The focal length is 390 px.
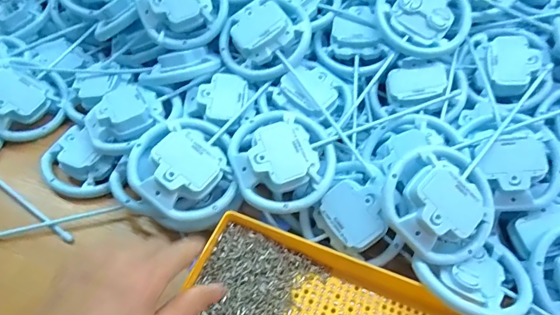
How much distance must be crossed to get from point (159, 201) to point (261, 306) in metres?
0.13

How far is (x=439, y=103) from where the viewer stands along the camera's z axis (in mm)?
419

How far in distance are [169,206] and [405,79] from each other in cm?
28.8

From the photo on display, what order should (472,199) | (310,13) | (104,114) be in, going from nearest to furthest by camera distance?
(472,199) → (104,114) → (310,13)

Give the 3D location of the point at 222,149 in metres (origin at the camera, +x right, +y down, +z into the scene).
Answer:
(-0.058, -0.007, 0.389)

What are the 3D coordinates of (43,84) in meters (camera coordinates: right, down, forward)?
(-0.290, -0.089, 0.485)

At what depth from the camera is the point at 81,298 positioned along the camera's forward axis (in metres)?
0.24

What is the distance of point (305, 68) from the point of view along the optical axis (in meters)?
0.43

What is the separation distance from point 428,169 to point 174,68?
29.5 cm

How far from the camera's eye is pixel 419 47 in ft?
1.42

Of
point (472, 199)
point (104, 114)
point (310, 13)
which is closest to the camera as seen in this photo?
point (472, 199)

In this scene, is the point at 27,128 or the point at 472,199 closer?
the point at 472,199

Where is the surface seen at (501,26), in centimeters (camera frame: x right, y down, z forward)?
(26.7, -15.8, 46.1)

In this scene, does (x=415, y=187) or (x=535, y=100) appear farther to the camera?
(x=535, y=100)

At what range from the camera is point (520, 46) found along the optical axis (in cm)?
42.4

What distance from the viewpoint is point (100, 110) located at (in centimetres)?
40.5

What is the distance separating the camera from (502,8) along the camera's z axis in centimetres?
44.7

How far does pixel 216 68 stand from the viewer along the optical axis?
1.472ft

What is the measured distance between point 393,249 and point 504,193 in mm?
122

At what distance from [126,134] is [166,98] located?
0.06 m

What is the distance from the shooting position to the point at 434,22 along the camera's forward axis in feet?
1.41

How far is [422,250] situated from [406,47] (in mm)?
231

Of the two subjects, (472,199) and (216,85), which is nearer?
(472,199)
